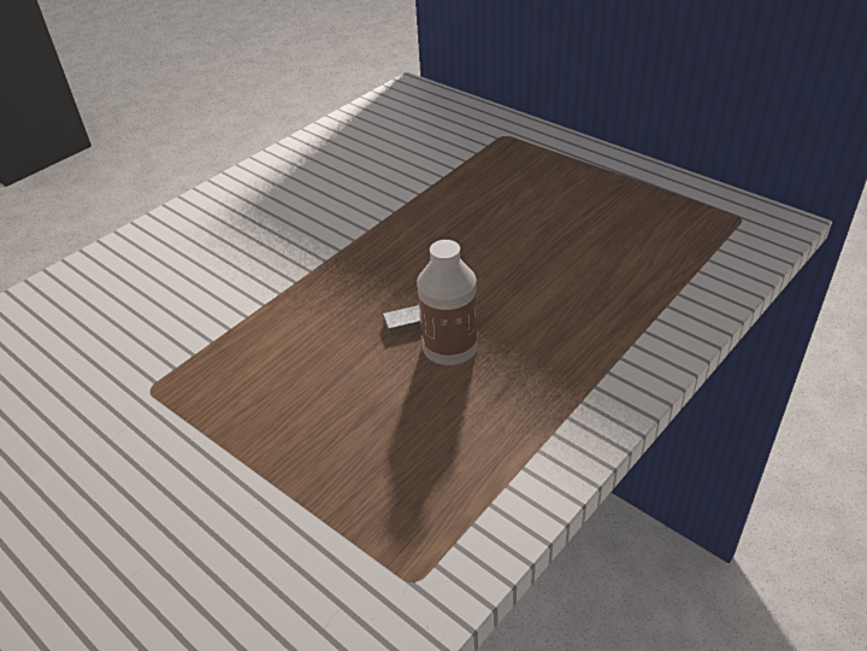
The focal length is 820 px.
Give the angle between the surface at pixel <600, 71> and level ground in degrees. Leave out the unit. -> 90
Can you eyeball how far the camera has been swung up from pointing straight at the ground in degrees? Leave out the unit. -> 48
